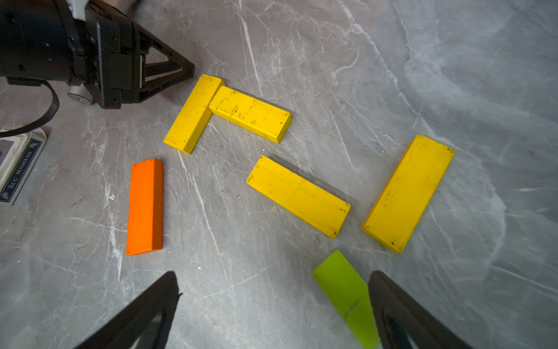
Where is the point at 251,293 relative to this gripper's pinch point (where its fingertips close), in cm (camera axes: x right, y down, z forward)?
(-1.9, 4.7, 7.3)

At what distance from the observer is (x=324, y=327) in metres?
0.152

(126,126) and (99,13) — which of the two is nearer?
(99,13)

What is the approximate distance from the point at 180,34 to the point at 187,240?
276 millimetres

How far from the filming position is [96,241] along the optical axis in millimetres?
212

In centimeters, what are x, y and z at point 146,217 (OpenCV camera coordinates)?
(-12.6, 4.3, 19.4)

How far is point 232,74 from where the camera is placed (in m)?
0.247

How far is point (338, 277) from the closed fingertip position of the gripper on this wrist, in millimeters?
78

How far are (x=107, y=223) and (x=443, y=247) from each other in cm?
32.3

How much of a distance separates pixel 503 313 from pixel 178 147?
0.966 ft

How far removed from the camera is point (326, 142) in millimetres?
196

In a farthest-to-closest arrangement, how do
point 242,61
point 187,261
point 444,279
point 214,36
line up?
point 214,36 > point 242,61 > point 187,261 > point 444,279

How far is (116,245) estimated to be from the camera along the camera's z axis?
206 mm

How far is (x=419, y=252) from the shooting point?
0.509 ft

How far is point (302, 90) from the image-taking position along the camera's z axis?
220 millimetres

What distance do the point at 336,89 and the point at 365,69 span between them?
1.48 inches

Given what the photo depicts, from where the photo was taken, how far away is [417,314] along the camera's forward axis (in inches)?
2.63

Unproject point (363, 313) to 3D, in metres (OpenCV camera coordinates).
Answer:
(0.065, 0.096, 0.140)

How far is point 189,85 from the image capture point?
25.5cm

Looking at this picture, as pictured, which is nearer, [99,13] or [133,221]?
[99,13]

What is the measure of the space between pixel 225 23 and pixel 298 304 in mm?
332

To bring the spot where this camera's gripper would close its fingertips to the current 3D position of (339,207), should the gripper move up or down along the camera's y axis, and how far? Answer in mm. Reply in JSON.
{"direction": "up", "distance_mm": 22}

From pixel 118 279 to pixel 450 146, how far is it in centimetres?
33.6

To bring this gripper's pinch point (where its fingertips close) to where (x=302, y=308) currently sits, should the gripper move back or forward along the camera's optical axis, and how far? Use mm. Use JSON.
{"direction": "forward", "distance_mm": 63}

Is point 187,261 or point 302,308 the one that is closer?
point 302,308

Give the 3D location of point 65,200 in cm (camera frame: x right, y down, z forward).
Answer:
(-25.3, 3.4, 23.7)

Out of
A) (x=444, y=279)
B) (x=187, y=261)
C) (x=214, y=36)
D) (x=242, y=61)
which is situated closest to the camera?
(x=444, y=279)
